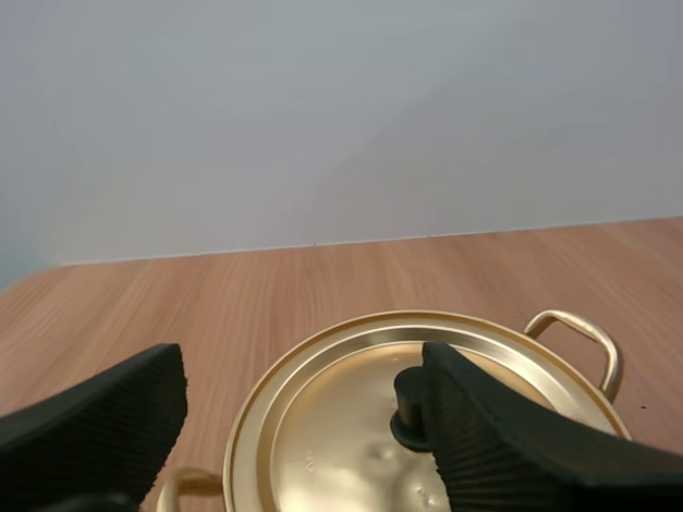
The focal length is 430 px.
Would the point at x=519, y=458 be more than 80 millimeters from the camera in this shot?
nope
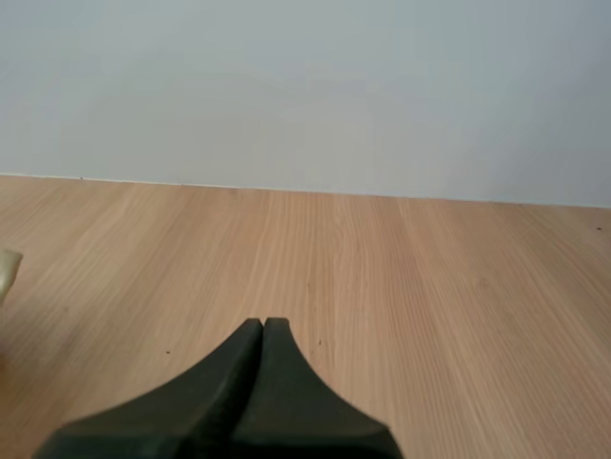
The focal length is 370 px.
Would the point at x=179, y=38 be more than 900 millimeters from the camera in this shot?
nope
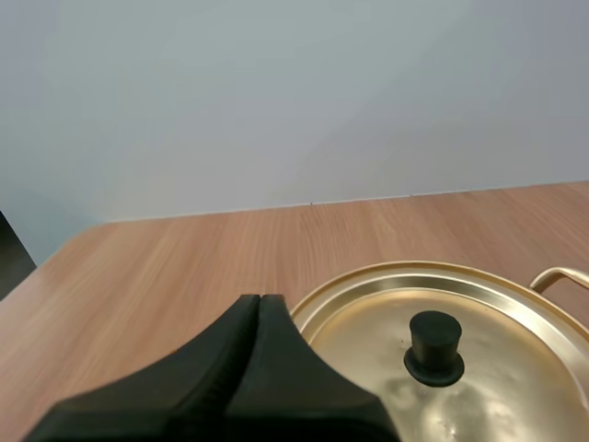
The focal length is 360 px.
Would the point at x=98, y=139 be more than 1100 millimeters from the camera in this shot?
nope
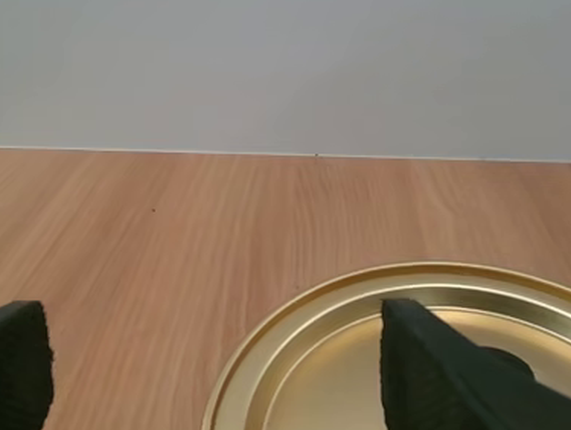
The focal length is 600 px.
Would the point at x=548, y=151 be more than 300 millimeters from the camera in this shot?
yep
